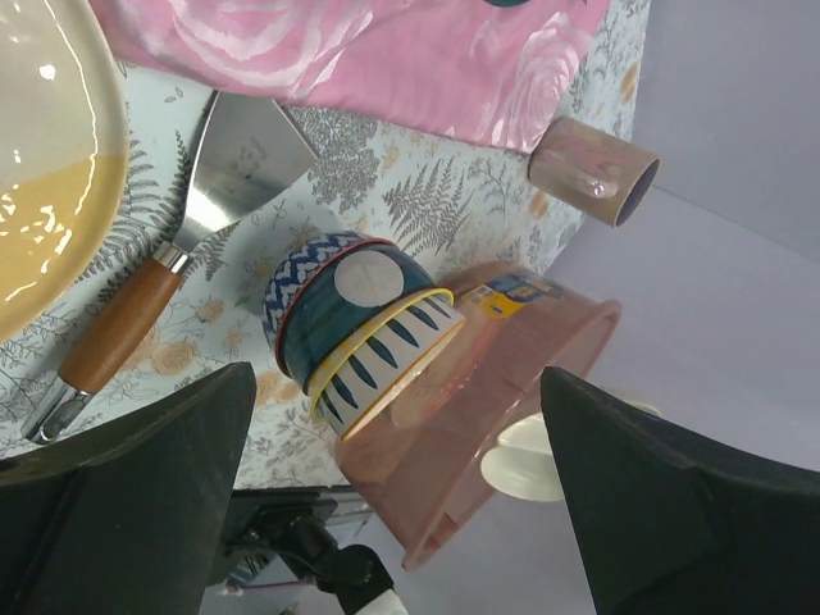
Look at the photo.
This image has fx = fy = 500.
fingertip-to-cream divided plate at (64, 124) distance = 170 millimeters
camera depth of the spatula = 281 millimeters
L/R of the spatula w.r.t. gripper = left
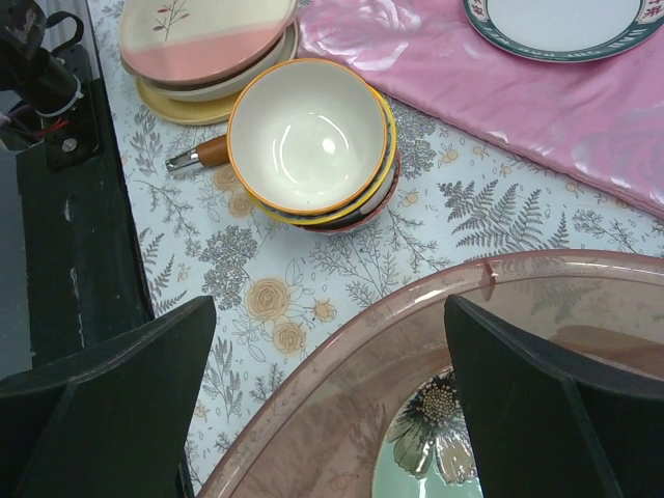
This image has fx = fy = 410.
fingertip-to-white blue-rimmed plate at (541, 30) distance = 423 millimeters
camera depth of the cream-and-pink plate at (178, 42) = 440 millimeters
L/R of the cream-and-pink plate at (178, 42) w.r.t. gripper = left
